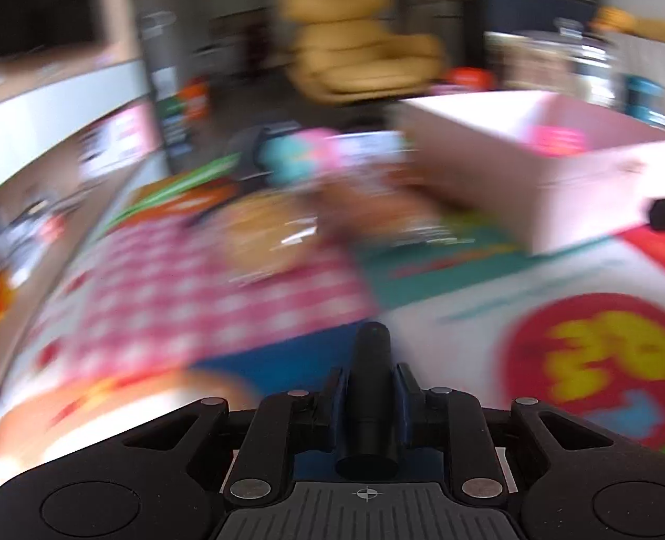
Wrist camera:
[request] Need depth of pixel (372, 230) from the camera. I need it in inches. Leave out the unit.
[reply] 9
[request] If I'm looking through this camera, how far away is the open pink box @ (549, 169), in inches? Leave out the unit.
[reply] 8
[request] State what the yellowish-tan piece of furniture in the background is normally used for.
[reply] It is normally used for sitting on.
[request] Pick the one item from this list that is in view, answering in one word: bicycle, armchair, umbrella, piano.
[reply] Armchair
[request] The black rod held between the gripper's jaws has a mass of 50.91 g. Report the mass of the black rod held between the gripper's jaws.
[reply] The black rod has a mass of 50.91 g.
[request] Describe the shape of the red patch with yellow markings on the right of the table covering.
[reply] Round, like a circle
